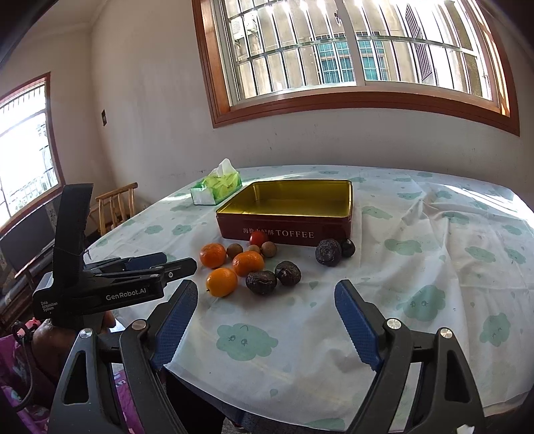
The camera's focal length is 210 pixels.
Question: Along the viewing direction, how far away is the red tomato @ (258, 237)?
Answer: 32.2 centimeters

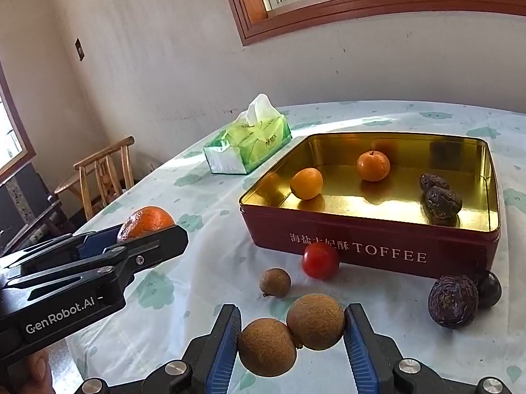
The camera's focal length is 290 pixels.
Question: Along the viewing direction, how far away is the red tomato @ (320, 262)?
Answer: 23.2 centimeters

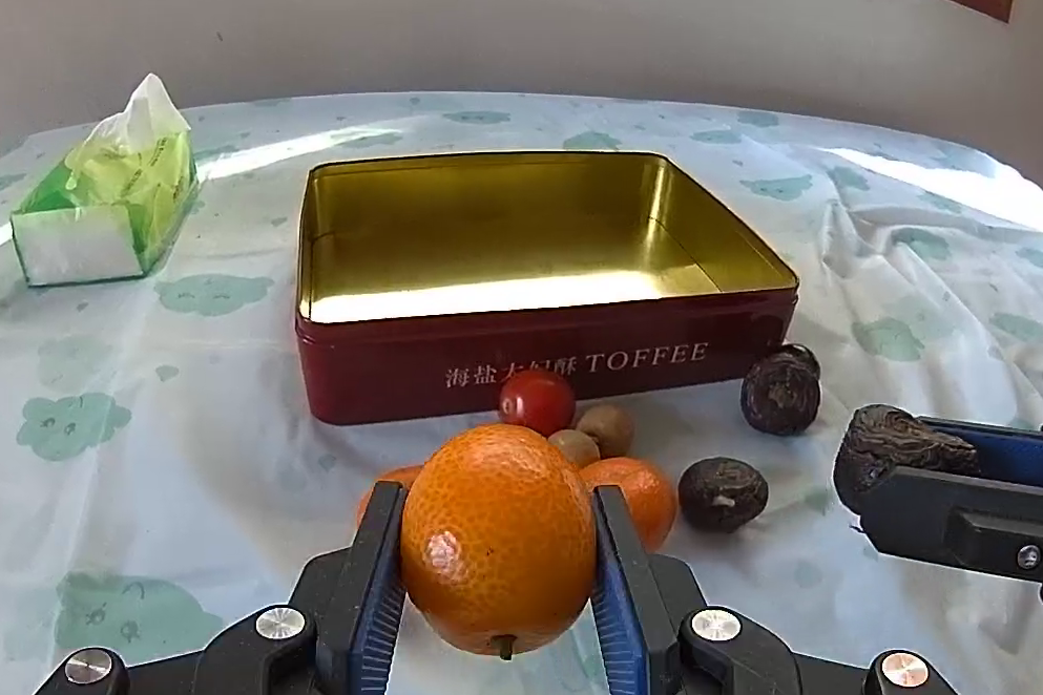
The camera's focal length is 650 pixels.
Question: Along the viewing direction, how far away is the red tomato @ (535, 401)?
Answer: 25.5 centimeters

